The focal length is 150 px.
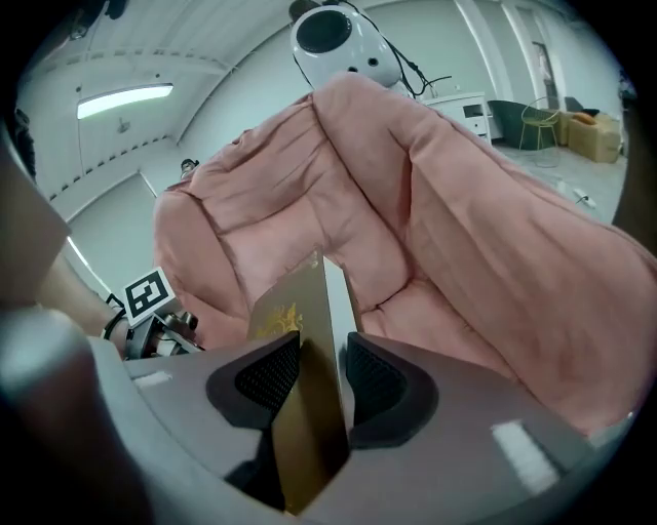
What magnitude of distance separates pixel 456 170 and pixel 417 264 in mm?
158

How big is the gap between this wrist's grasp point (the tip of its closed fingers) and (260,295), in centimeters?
25.6

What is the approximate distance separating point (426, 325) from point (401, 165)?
0.842ft

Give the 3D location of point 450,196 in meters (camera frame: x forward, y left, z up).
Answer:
(0.148, -0.146, 0.073)

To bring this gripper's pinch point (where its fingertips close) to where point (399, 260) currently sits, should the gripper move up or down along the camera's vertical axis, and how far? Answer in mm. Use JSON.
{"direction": "up", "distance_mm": 48}

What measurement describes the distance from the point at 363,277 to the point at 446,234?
0.528ft

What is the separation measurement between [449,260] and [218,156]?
0.502 m

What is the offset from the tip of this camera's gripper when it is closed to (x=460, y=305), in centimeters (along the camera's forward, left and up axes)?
(5.8, -18.6, -1.0)

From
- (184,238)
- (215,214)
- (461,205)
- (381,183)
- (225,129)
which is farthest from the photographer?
(225,129)

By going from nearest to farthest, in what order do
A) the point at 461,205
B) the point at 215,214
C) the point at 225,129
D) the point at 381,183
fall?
the point at 461,205 < the point at 381,183 < the point at 215,214 < the point at 225,129

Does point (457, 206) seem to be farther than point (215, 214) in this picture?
No

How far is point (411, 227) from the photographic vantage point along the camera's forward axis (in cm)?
23.0

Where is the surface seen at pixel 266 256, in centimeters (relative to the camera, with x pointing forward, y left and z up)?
(33.1, 13.3, 0.3)

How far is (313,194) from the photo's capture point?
32.3cm

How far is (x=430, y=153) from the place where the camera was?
162 mm

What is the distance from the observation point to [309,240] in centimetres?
32.6

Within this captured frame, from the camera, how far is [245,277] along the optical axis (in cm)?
32.8

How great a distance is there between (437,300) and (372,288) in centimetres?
11.7

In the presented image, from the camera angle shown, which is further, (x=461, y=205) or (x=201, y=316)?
(x=201, y=316)

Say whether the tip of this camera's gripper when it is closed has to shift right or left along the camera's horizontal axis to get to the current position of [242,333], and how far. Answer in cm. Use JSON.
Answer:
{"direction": "left", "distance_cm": 16.8}

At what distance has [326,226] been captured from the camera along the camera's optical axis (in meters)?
0.316

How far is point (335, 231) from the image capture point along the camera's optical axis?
310 millimetres

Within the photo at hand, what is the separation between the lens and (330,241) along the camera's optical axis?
317 mm

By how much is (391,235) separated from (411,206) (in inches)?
2.69

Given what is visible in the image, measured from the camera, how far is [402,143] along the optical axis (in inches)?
7.50

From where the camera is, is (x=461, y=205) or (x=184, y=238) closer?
(x=461, y=205)

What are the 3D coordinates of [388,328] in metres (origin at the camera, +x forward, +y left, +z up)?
(0.254, -0.112, -0.127)
